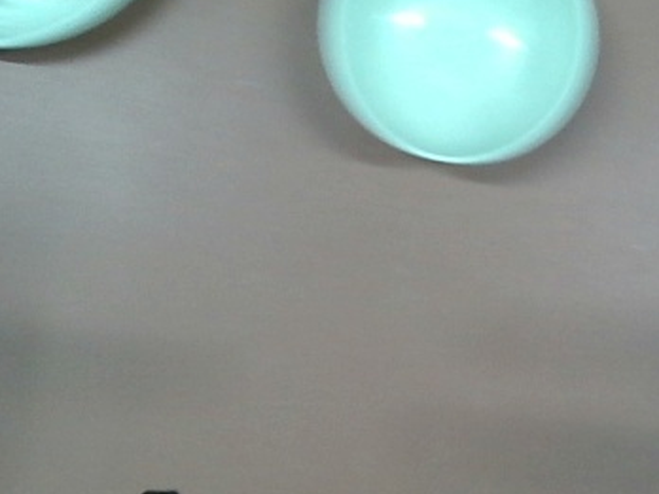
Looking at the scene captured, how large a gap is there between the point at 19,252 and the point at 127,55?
4.99 inches

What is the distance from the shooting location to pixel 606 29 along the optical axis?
416 mm

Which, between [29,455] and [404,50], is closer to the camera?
[404,50]

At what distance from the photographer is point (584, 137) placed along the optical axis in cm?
41.9

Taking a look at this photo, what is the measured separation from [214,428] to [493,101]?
24.8 centimetres

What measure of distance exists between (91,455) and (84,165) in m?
0.17

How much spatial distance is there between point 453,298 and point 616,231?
0.11m

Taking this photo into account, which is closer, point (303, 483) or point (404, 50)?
point (404, 50)

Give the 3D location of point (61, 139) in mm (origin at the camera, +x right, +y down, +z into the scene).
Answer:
(-148, -60, 440)

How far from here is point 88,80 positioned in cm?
43.8

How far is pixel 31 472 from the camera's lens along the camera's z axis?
44.8cm

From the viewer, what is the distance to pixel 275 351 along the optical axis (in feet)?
1.43

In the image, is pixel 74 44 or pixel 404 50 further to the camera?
pixel 74 44

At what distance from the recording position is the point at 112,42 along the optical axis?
0.44 meters

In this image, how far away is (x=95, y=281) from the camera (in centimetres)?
44.2

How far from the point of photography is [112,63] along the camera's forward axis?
437 millimetres

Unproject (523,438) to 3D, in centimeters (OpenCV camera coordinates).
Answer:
(11.7, 11.5, 42.8)

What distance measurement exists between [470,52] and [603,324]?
179mm

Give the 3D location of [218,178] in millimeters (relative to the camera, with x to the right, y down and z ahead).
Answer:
(-61, -39, 435)

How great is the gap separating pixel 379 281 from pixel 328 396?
0.07 m

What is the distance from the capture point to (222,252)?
0.44 meters
